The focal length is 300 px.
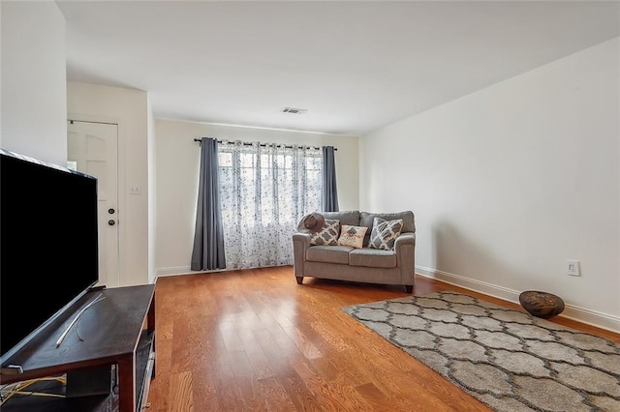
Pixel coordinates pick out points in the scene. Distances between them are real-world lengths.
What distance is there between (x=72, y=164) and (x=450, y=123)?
4251 mm

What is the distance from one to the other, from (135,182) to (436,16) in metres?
3.18

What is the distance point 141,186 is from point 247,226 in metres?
1.83

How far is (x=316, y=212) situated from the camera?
4883 mm

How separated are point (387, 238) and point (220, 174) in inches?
105

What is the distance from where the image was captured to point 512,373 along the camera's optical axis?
1840mm

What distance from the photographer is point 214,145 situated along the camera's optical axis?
4.63m

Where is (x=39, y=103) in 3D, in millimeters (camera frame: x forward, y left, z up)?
(1635, 1457, 555)

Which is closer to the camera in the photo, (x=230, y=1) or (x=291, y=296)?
(x=230, y=1)

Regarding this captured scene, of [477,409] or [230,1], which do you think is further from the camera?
[230,1]

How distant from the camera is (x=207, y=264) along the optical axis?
14.9 ft

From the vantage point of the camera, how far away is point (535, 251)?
2.96 m

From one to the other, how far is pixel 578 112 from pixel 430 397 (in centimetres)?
268

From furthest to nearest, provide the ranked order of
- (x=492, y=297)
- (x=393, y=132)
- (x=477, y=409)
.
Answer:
(x=393, y=132) > (x=492, y=297) > (x=477, y=409)

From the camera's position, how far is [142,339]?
5.75 ft

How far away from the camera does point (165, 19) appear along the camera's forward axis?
204 centimetres

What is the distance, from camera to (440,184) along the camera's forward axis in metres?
4.04

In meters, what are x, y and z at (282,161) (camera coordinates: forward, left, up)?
(5.12, 0.47, 0.76)

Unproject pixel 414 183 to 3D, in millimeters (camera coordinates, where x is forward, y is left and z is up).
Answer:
(4496, -1541, 337)

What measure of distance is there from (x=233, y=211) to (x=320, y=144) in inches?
77.1

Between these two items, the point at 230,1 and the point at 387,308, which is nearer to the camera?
the point at 230,1

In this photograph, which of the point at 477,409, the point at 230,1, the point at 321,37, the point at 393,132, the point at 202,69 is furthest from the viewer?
the point at 393,132

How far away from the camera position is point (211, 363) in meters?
2.03
